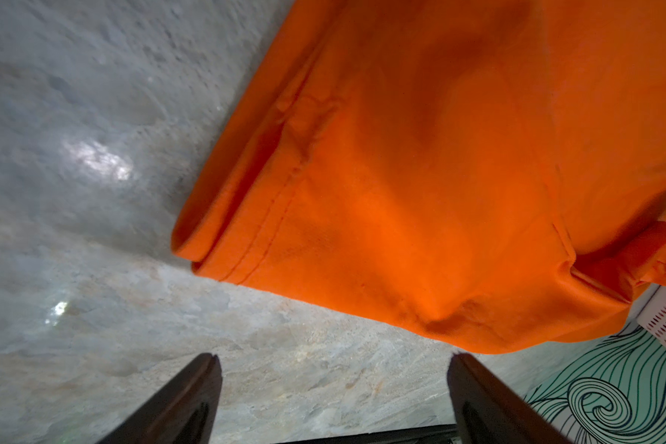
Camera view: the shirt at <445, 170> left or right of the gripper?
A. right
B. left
A
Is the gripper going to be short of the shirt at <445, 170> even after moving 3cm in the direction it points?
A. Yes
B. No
A
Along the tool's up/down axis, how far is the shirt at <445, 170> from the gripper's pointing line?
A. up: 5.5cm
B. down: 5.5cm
A
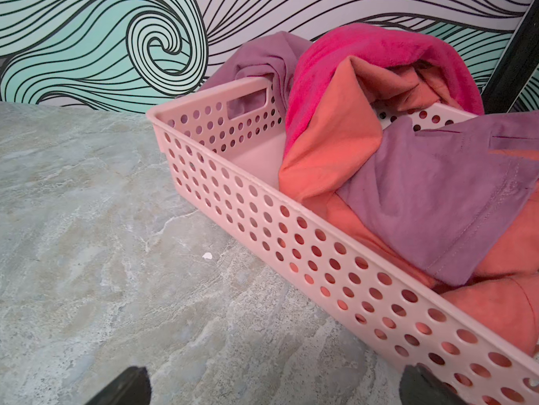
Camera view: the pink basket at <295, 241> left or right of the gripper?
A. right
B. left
A
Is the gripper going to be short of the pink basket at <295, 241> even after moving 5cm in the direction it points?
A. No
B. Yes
B
